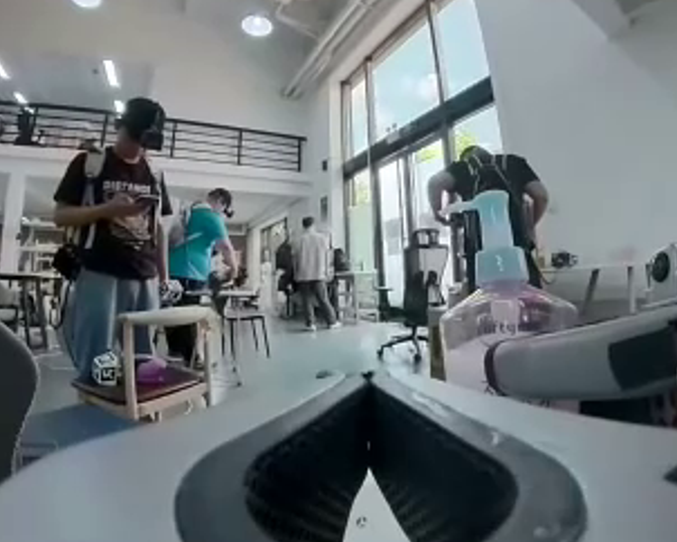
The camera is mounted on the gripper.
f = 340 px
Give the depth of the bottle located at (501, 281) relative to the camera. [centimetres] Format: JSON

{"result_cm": 16.5}

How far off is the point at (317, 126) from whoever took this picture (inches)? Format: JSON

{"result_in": 232.4}

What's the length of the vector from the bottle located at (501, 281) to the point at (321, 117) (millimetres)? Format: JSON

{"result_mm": 6259}

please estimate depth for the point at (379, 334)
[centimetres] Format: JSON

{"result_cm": 418.9}

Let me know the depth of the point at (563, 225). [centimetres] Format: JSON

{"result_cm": 221.9}

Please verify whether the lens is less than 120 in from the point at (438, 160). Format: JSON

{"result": false}

